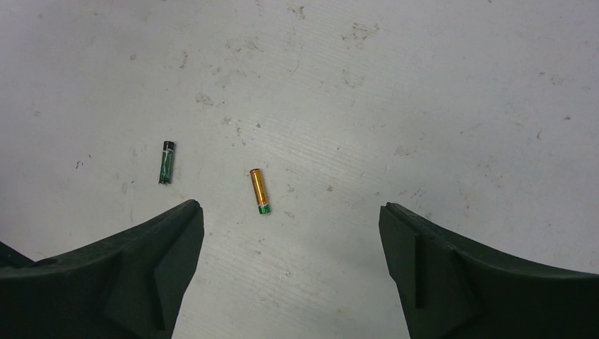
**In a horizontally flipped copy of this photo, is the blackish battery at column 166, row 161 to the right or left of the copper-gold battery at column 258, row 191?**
right

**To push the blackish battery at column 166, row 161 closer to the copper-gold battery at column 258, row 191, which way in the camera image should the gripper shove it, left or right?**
right

